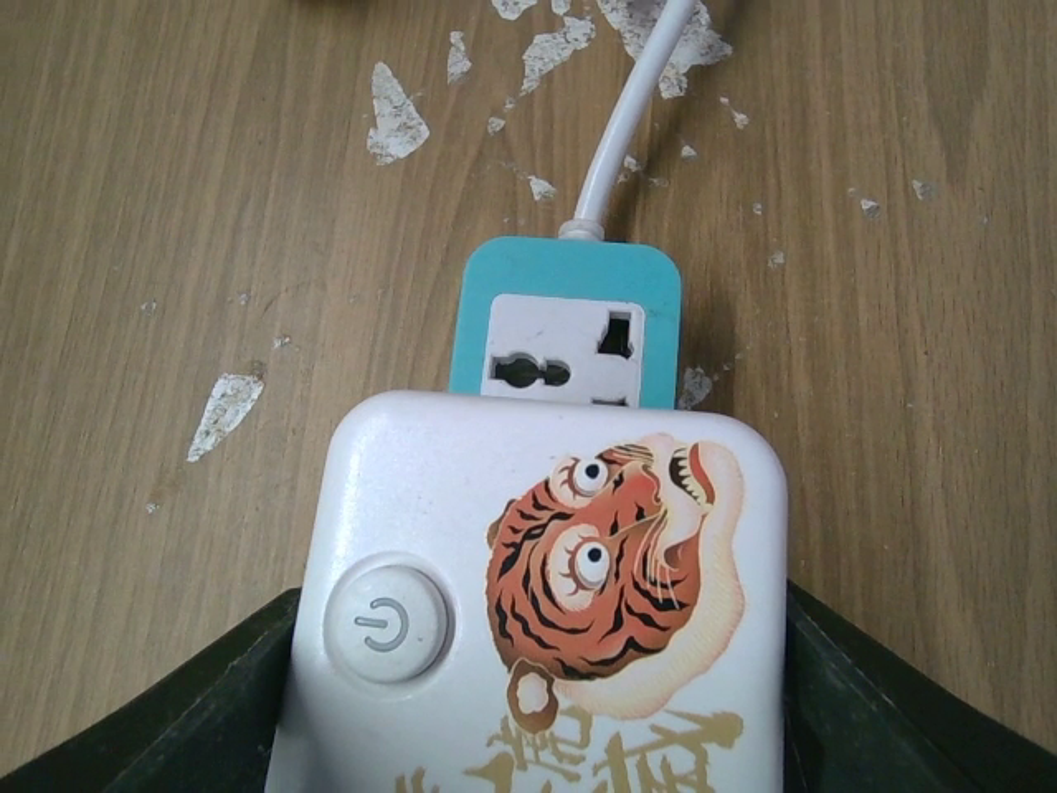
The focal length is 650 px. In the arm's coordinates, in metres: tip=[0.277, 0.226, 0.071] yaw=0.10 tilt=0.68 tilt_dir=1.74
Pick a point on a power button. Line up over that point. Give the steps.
Power button: at (387, 612)
Spot straight below the gripper: (534, 621)
Error right in the picture ≈ -0.014 m
Error up in the picture ≈ 0.003 m
Picture right, in the arm's axes = (cos(yaw), sin(yaw)) = (cos(0.10), sin(0.10)) = (0.995, 0.100)
Picture up, in the arm's axes = (-sin(yaw), cos(yaw)) = (-0.100, 0.995)
Move = error right · picture right + error up · picture up = -0.014 · (0.995, 0.100) + 0.003 · (-0.100, 0.995) = (-0.014, 0.002) m
Target = tip + move = (0.277, 0.226) + (-0.014, 0.002) = (0.263, 0.228) m
Length of the move = √((-0.014)² + 0.002²) = 0.014 m
Lined up to begin with (within 0.02 m)? 0.014 < 0.02, so yes
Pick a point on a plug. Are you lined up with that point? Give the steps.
Plug: at (567, 321)
Spot straight below the gripper: (534, 621)
Error right in the picture ≈ 0.006 m
Error up in the picture ≈ 0.058 m
Picture right, in the arm's axes = (cos(yaw), sin(yaw)) = (cos(0.10), sin(0.10)) = (0.995, 0.100)
Picture up, in the arm's axes = (-sin(yaw), cos(yaw)) = (-0.100, 0.995)
Move = error right · picture right + error up · picture up = 0.006 · (0.995, 0.100) + 0.058 · (-0.100, 0.995) = (0.000, 0.058) m
Target = tip + move = (0.277, 0.226) + (0.000, 0.058) = (0.277, 0.284) m
Length of the move = √(0.000² + 0.058²) = 0.058 m
Lined up (within 0.02 m)? 0.058 ≥ 0.02, so no
